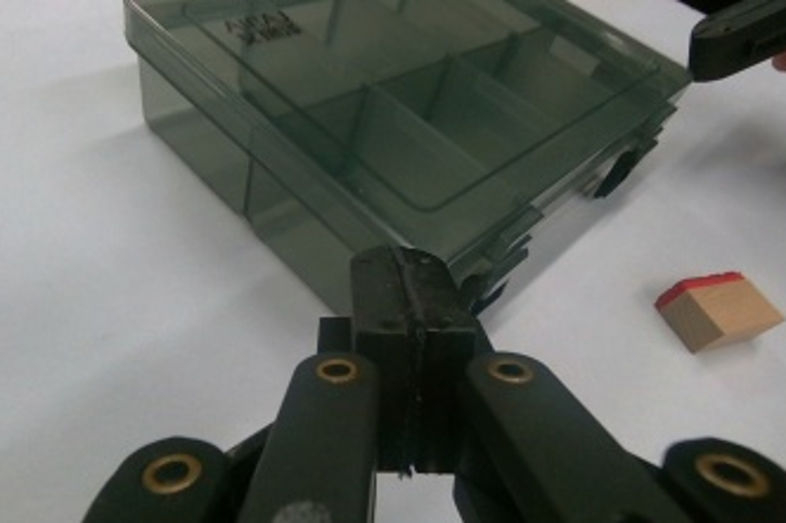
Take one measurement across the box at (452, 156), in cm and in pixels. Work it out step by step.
Actual size ≈ 18.3 cm
Opposite edges: (183, 156), (640, 156)
Apparent size = 640 - 183 = 457 px
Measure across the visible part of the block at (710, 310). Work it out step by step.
Actual size ≈ 3.8 cm
Opposite edges: (667, 322), (764, 296)
Apparent size = √((764 - 667)² + (322 - 296)²) = 100 px
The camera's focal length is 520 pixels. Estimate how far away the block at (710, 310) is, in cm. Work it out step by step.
Distance from the camera = focal length · actual size / apparent size = 520 · 3.8 / 100 = 19.8 cm
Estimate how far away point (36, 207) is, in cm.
16.0
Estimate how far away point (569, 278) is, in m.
0.197
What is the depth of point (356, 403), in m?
0.065
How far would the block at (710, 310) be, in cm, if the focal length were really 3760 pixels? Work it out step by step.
Distance from the camera = focal length · actual size / apparent size = 3760 · 3.8 / 100 = 142.9 cm
